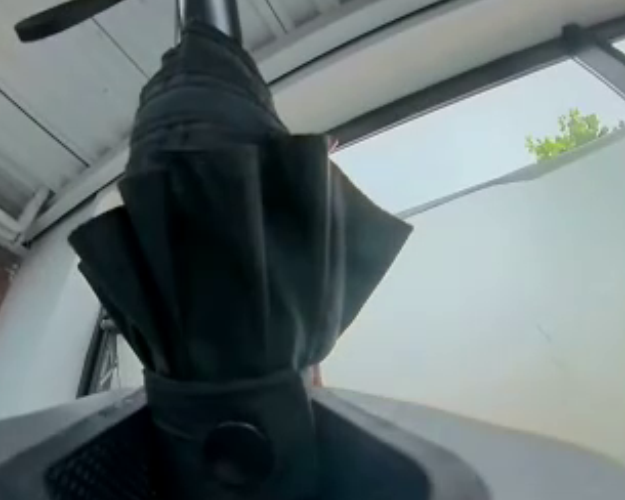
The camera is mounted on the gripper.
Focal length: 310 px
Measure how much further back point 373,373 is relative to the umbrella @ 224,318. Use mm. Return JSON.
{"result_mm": 775}
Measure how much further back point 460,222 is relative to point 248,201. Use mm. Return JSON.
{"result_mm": 906}
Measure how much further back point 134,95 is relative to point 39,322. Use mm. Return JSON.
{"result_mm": 250}
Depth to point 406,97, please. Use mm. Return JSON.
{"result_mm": 1308}
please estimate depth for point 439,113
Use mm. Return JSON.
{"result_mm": 1248}
